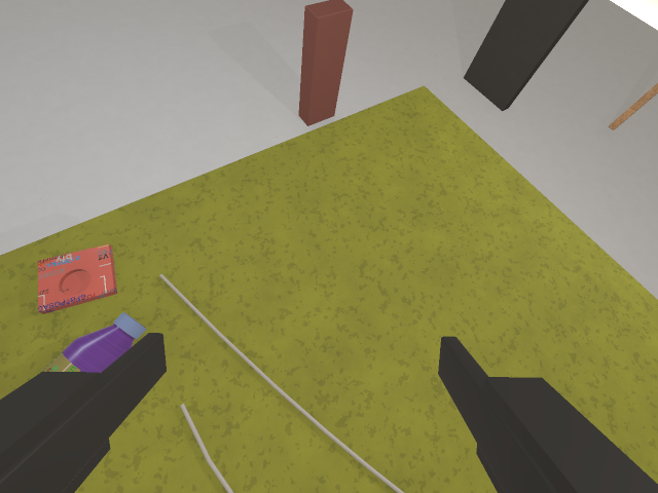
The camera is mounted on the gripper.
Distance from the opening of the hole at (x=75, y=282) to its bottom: 0.5 centimetres
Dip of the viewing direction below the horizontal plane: 62 degrees
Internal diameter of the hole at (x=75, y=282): 3.3 centimetres
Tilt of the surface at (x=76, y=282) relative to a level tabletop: 0 degrees
